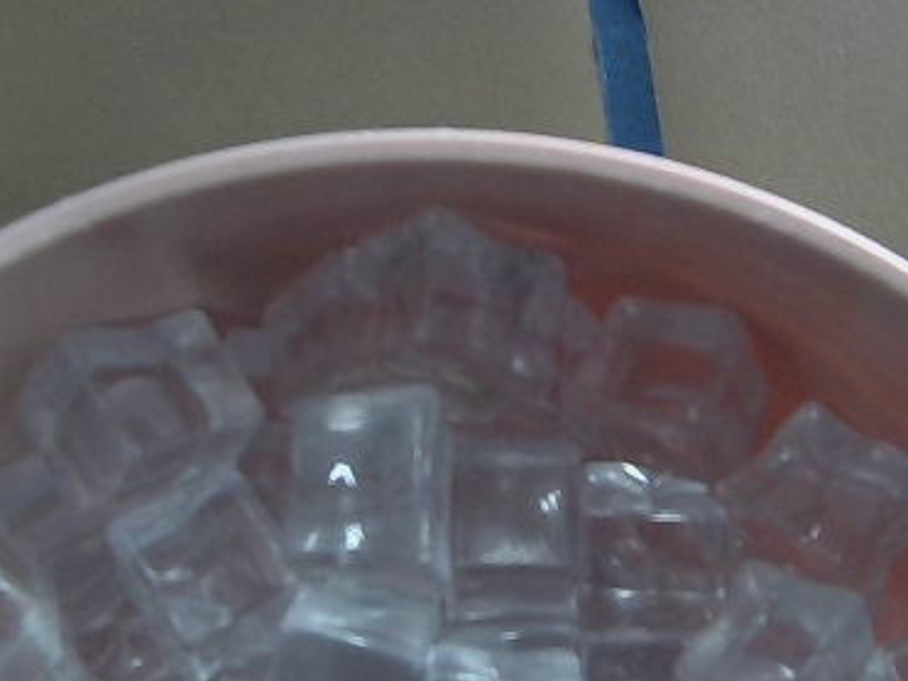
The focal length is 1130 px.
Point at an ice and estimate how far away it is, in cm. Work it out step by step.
Location: (666, 393)
Edges: (578, 365), (764, 405)
Size in the image = sqrt((764 - 578)^2 + (405 - 365)^2) = 190 px
Real size ≈ 3.0 cm
Depth = focal length * real size / size in the image = 1130 * 3.0 / 190 = 17.8 cm
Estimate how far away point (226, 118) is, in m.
0.216
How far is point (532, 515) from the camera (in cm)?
16.9
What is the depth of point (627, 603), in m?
0.172
